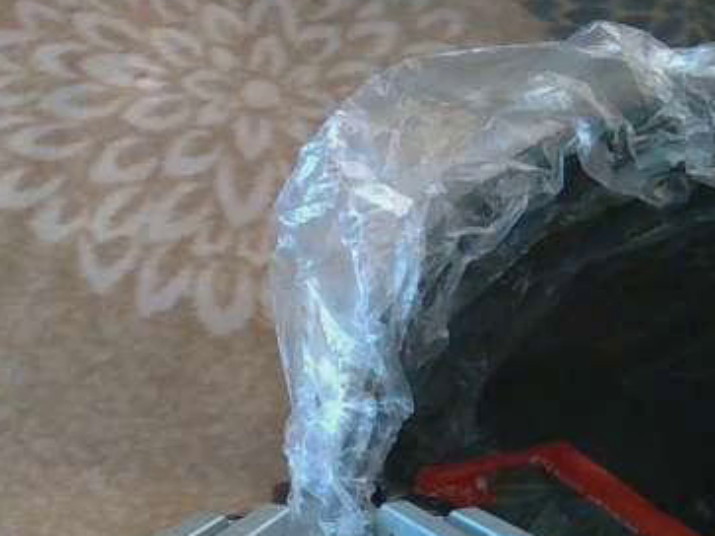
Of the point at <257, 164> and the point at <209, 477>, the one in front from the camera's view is the point at <209, 477>.
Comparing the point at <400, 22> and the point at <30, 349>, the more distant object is the point at <400, 22>.
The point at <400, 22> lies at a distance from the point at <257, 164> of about 22.2 centimetres.
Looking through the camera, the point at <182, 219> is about 55.5 centimetres away.
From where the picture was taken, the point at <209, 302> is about 52.4 centimetres away.
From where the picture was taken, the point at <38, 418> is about 45.2 centimetres away.
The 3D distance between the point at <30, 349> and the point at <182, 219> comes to 14.4 centimetres.
